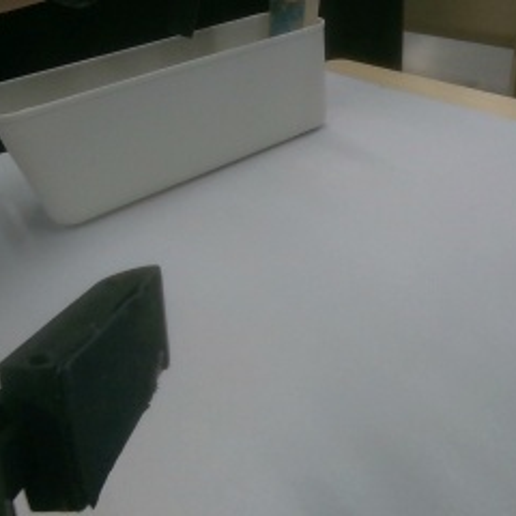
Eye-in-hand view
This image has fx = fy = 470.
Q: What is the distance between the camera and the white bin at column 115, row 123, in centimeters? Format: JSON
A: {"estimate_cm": 33.6}
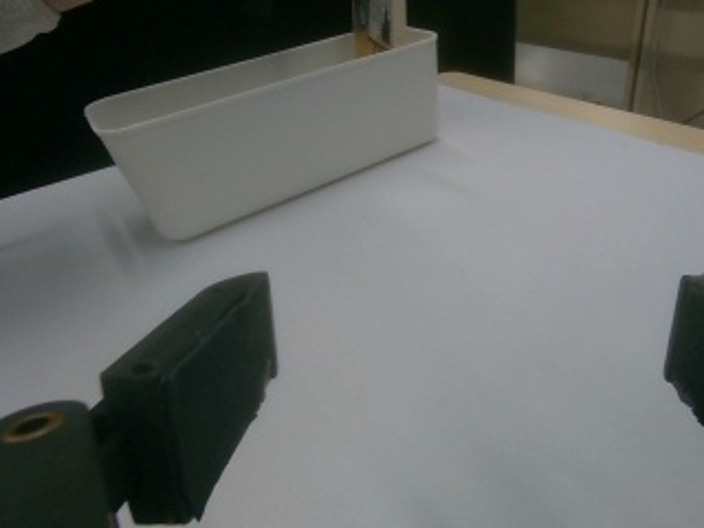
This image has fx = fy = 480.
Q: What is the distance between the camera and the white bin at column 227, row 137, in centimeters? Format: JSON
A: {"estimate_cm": 34.2}
